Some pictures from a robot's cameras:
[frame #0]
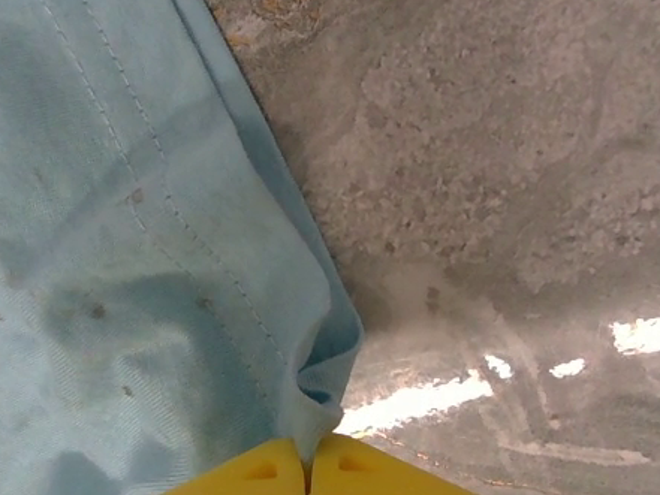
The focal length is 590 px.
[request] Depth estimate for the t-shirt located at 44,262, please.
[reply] 0.125 metres
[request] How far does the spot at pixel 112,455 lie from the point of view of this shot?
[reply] 0.141 metres
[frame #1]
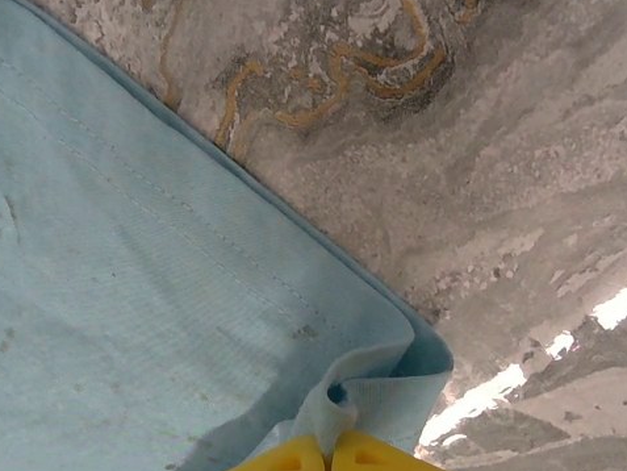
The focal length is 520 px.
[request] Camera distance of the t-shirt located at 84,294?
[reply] 0.133 metres
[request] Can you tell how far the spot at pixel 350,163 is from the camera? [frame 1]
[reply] 0.118 metres
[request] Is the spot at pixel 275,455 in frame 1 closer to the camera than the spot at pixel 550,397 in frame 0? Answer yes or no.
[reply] yes
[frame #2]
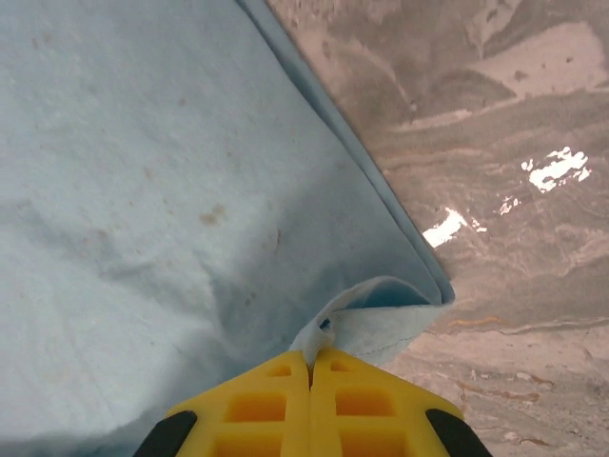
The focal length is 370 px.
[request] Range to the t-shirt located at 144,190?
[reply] 0.158 metres
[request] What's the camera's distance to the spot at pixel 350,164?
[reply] 0.135 metres
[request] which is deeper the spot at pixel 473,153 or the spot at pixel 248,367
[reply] the spot at pixel 248,367
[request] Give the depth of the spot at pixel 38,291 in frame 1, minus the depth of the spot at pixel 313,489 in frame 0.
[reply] 0.062 metres
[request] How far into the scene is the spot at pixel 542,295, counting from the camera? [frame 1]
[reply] 0.118 metres
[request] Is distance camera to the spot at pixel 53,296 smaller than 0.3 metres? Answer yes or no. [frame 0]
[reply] yes
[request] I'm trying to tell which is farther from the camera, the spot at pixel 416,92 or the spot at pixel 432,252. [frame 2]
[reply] the spot at pixel 432,252
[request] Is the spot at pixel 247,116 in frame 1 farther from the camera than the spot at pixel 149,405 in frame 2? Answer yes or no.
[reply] no
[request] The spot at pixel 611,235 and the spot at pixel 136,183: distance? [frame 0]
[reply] 0.089 metres
